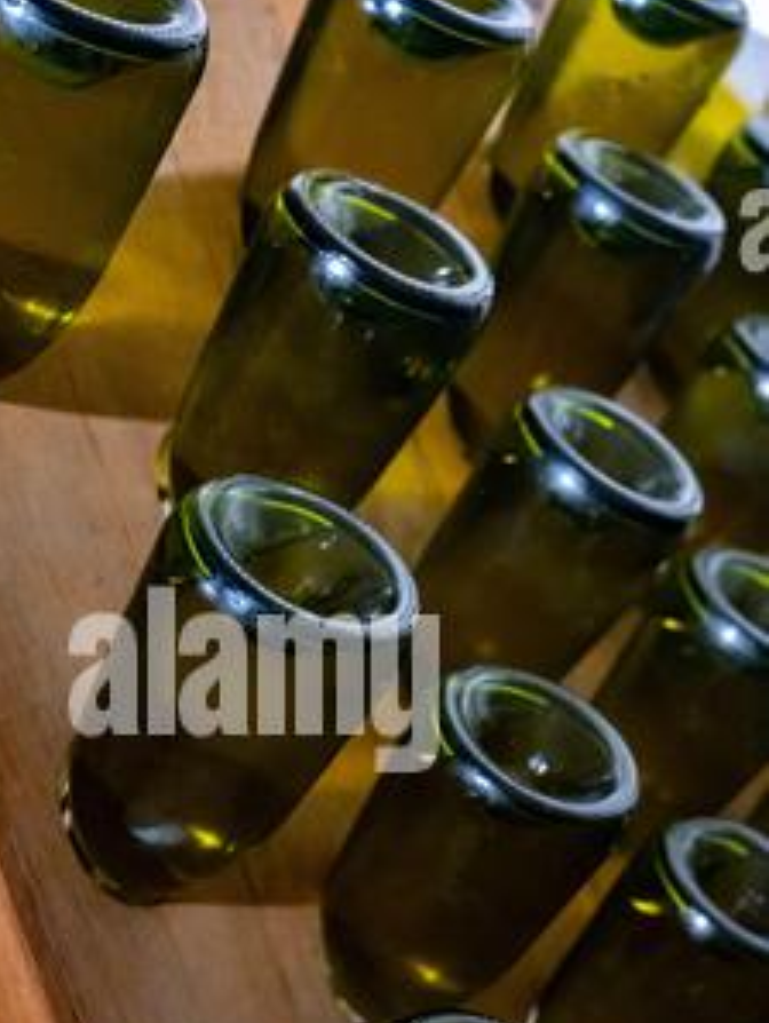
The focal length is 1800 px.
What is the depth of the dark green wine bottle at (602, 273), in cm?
81.4
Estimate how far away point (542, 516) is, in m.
0.740
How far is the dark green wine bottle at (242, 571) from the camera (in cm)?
60.7
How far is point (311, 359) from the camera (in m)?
0.662
